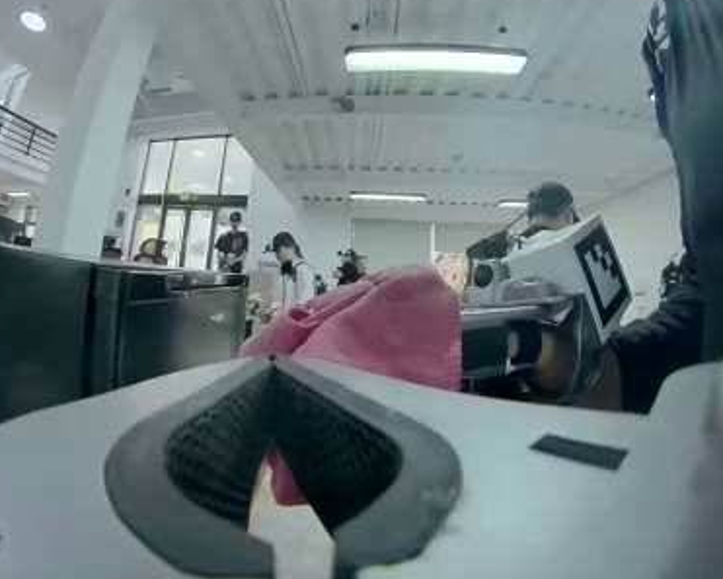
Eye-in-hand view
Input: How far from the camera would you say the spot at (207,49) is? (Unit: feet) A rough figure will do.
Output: 5
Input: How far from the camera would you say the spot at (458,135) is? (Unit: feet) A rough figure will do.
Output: 11
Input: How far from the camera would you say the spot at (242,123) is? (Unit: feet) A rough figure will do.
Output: 8
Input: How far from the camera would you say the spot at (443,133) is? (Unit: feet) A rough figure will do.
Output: 10
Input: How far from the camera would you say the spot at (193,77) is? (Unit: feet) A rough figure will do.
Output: 5
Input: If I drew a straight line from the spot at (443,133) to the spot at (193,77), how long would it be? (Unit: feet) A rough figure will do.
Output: 9
